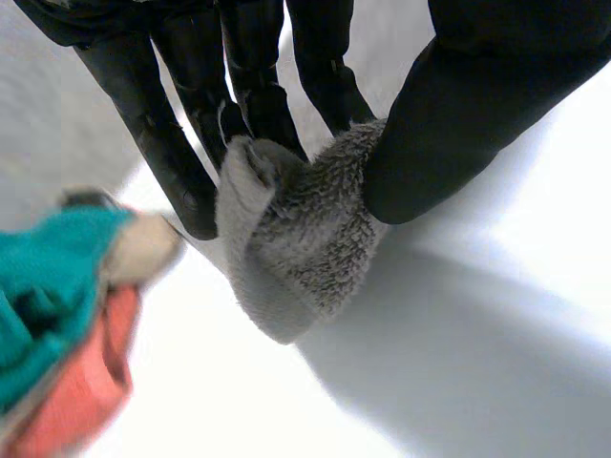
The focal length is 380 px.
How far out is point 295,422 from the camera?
0.20 metres

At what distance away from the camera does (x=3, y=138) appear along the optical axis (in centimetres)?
56.8

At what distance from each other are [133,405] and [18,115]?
53.8cm

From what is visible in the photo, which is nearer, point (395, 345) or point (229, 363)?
point (395, 345)

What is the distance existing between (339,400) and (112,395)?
0.18 metres

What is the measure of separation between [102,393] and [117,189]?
1.606ft

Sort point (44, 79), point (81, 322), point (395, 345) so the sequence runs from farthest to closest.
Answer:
point (44, 79) → point (81, 322) → point (395, 345)

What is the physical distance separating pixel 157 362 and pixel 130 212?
0.16 meters

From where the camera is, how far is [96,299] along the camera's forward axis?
1.046 ft

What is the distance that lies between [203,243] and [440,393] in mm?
231

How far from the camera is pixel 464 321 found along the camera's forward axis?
0.19 meters

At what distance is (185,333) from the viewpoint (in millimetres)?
281

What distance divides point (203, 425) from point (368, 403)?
106 mm

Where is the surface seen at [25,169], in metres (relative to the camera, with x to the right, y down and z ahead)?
(-0.448, -0.100, 0.592)

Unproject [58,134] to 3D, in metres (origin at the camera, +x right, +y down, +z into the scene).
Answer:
(-0.404, -0.161, 0.606)

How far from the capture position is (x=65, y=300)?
30.5 cm

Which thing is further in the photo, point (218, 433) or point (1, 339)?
point (1, 339)

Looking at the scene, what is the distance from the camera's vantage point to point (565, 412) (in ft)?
0.50

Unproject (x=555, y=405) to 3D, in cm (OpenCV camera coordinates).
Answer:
(10.4, 7.3, 15.5)

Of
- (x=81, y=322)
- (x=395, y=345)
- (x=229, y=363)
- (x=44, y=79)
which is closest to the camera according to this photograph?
(x=395, y=345)

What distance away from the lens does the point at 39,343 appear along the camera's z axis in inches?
10.91

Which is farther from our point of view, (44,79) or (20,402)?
(44,79)

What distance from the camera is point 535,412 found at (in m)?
0.16
